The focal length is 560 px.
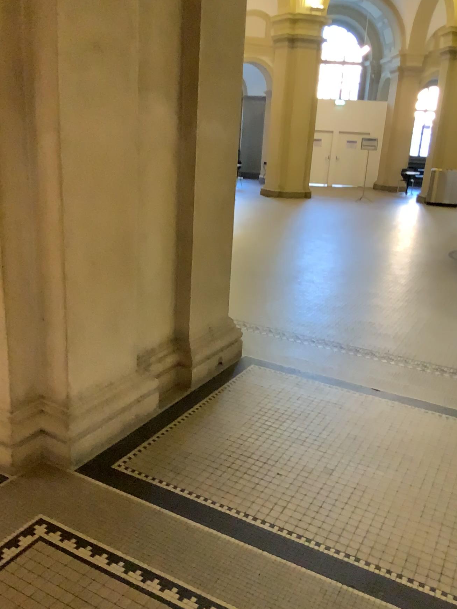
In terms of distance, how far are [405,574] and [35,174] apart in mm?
2225

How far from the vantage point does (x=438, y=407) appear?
3488mm

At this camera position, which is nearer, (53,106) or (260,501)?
(53,106)

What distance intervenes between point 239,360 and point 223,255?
77 cm

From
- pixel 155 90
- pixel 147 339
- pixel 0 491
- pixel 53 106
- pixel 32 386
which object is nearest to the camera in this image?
pixel 53 106

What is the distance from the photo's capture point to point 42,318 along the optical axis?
2620mm

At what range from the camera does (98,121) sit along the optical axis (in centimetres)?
251

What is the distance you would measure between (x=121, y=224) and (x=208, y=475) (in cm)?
132

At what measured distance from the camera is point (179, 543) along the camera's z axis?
218 centimetres

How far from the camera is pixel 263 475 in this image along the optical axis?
2.67 metres

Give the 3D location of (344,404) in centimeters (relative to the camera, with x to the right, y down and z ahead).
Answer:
(72, 62, 346)

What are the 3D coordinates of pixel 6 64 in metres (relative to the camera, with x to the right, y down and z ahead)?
(-0.91, -0.98, 2.27)

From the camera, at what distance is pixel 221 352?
152 inches

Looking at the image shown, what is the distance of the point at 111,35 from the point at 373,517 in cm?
241

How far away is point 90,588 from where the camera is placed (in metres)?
1.95

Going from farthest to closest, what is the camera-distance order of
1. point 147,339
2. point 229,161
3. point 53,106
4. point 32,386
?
point 229,161 → point 147,339 → point 32,386 → point 53,106

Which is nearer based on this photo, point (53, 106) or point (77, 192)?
point (53, 106)

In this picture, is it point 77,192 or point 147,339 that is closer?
point 77,192

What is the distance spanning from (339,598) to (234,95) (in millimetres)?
2828

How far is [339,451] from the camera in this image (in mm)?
2917

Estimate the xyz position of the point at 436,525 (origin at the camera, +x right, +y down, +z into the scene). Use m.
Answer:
(0.89, 0.94, 2.38)

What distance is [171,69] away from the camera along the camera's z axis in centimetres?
307

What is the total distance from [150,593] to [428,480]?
1462mm
